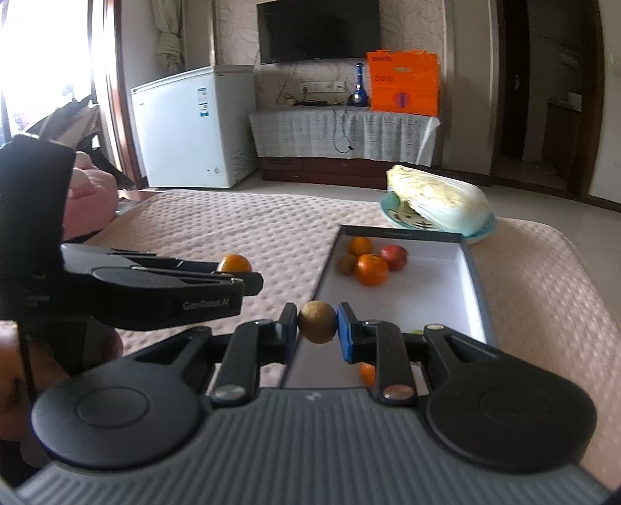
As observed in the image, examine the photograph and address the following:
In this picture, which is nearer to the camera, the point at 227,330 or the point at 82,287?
the point at 82,287

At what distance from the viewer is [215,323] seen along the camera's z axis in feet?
1.01

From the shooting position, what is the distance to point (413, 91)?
1.45m

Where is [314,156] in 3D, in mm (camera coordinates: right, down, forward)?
(-10, -544, 1867)

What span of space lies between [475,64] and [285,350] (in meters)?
2.21

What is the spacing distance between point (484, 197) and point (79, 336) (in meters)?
0.49

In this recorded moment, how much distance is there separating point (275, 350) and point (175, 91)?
6.840 feet

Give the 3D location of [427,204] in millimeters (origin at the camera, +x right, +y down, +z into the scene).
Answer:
(179, -53, 435)

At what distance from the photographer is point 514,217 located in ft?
5.01

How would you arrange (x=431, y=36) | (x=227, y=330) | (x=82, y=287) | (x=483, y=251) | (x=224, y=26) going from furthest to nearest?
(x=224, y=26) → (x=431, y=36) → (x=483, y=251) → (x=227, y=330) → (x=82, y=287)

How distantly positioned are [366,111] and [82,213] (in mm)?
1608

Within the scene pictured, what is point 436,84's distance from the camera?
1.36 m

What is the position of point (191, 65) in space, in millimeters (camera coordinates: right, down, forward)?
(-1129, -1573, 2110)

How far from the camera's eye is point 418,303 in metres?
0.31

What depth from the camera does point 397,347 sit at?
7.8cm

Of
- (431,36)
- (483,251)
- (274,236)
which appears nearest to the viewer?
(483,251)

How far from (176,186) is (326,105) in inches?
51.26

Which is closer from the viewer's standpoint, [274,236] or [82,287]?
[82,287]

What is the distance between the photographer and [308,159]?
188.2 cm

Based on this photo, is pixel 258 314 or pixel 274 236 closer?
pixel 258 314

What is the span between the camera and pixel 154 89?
1.64 metres

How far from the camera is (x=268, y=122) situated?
1.83 m

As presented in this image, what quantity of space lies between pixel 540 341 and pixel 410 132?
1.56 meters
